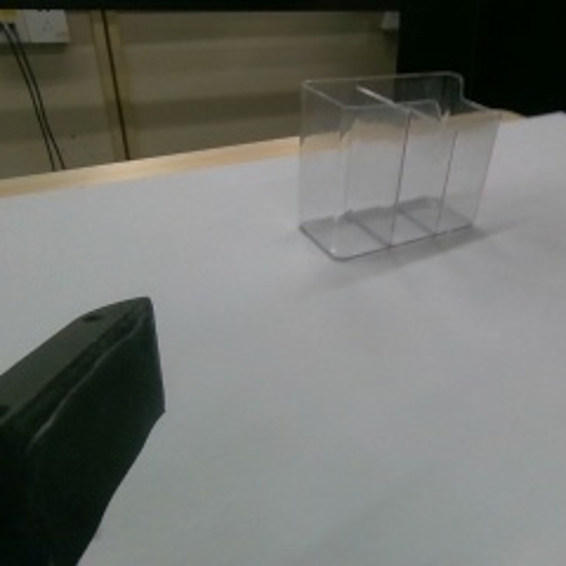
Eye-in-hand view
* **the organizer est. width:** 0.13 meters
